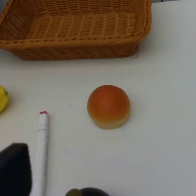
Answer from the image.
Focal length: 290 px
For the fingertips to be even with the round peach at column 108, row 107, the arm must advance 26 cm.
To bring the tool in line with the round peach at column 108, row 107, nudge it left.
